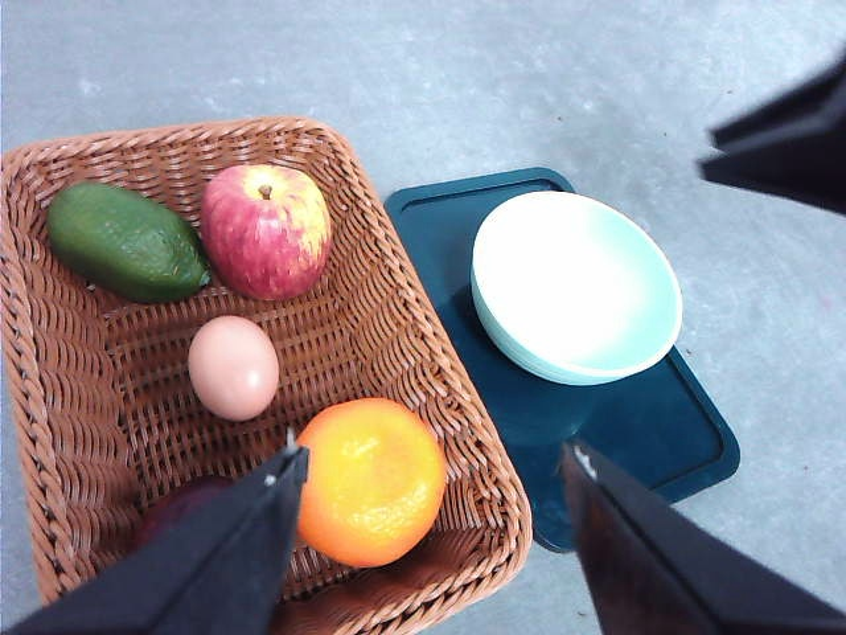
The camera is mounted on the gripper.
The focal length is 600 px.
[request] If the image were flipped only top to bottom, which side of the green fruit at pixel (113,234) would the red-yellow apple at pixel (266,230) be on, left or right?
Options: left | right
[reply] right
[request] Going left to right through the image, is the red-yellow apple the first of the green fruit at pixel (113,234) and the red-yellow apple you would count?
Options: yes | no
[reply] no
